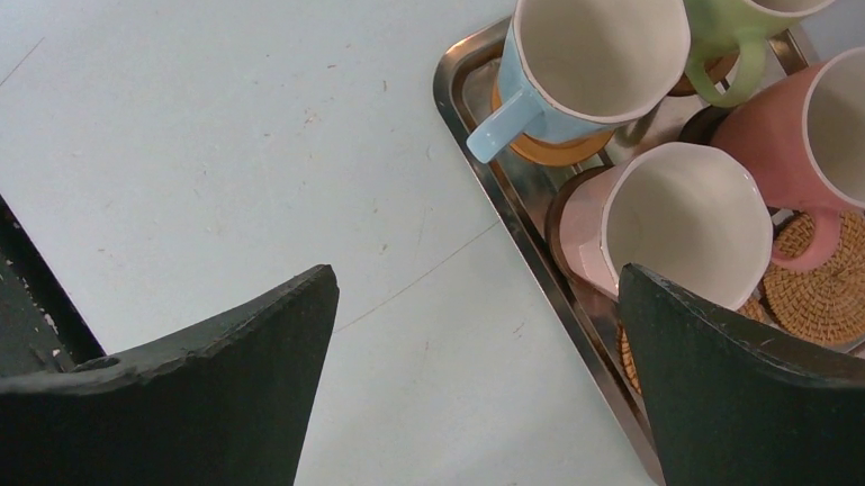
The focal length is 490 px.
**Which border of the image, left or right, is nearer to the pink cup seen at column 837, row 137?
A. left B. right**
B. right

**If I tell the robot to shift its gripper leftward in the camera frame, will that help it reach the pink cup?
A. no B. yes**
A. no

